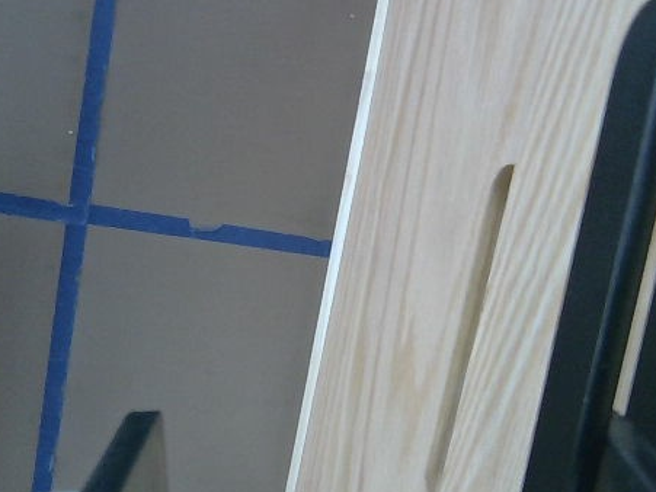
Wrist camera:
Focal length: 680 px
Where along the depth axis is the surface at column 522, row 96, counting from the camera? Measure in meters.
The camera is 0.221 meters from the surface at column 522, row 96.

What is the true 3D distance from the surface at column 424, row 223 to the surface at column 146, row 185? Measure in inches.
Around 5.5 inches, point to point.

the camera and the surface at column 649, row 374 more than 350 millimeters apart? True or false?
false

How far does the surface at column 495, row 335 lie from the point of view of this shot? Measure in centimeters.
21.8 centimeters from the camera.

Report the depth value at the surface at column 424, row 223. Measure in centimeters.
Maybe 27.1 centimeters.

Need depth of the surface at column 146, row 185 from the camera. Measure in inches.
13.0 inches from the camera.

